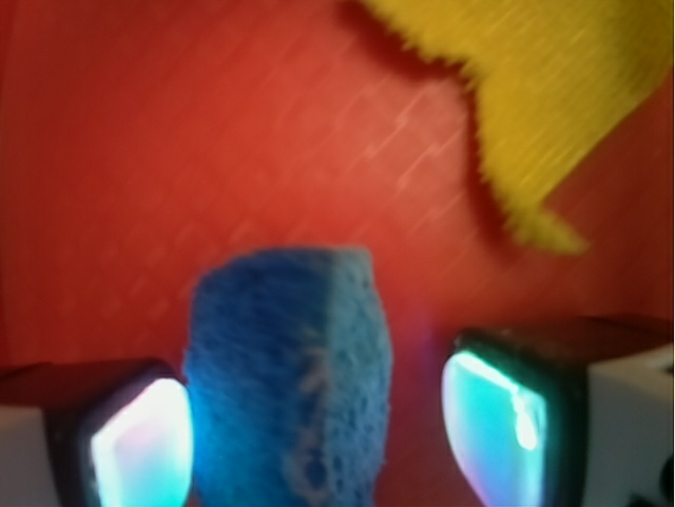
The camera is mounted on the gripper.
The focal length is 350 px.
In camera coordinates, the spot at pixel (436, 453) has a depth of 7.7 cm.
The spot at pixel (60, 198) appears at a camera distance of 7.6 cm.
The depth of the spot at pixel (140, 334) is 7.8 cm.
